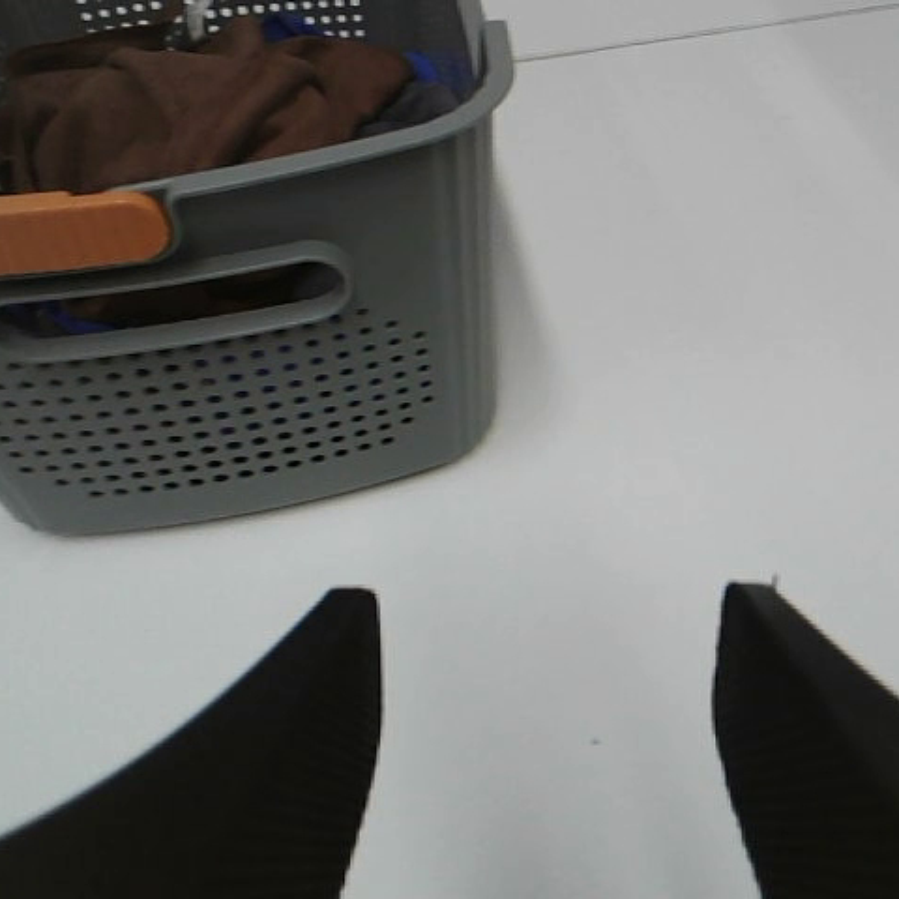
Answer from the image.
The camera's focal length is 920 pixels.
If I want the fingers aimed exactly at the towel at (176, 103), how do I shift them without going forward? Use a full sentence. The horizontal and vertical correction to target the towel at (176, 103) is 0.159 m left and 0.052 m up.
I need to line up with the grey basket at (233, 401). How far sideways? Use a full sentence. Seen from the wrist camera, the grey basket at (233, 401) is offset from the fingertips by 0.121 m left.
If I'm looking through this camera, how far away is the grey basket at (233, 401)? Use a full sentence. The range from the camera to the grey basket at (233, 401) is 0.370 m.
